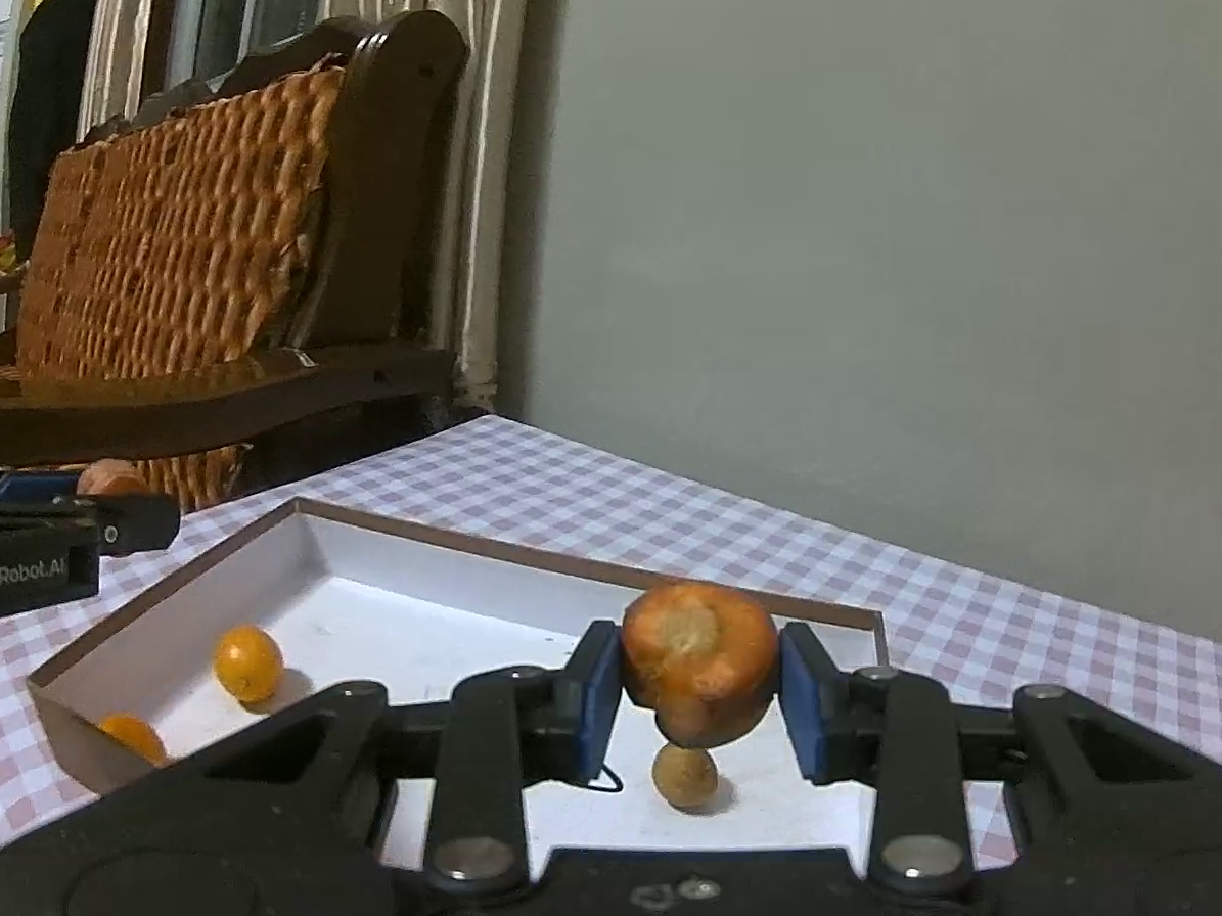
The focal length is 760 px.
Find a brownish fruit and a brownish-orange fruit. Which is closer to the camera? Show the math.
Brownish fruit: at (681, 774), depth: about 26.7 cm
Brownish-orange fruit: at (698, 644), depth: about 12.9 cm
Depths: 12.9 < 26.7
Closer: brownish-orange fruit
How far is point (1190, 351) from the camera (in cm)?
43.2
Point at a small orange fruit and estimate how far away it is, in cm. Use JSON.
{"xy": [244, 653], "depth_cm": 27.7}
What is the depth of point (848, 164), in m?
0.54
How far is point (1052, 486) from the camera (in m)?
0.51
